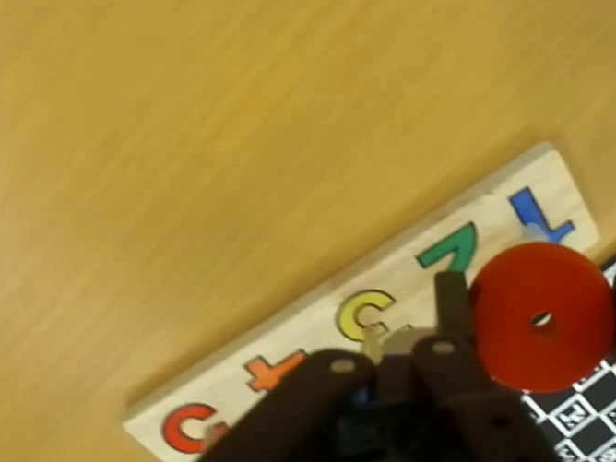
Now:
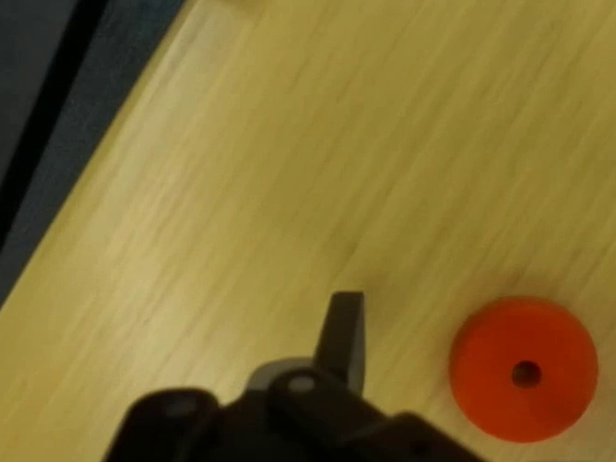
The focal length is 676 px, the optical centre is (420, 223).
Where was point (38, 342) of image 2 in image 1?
out of view
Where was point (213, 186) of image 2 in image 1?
out of view
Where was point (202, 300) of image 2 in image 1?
out of view
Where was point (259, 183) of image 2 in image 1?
out of view
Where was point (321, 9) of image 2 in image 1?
out of view
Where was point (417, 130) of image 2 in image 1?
out of view
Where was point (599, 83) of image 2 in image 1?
out of view
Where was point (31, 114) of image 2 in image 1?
out of view
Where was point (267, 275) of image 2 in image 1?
out of view
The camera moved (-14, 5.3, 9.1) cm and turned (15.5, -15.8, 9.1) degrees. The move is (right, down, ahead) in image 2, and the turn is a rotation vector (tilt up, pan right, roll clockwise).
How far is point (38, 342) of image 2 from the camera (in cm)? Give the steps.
Match in image 1: out of view, so can't triangulate
Estimated depth: about 17.4 cm
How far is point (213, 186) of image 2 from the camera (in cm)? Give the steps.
Match in image 1: out of view, so can't triangulate
Estimated depth: about 16.9 cm
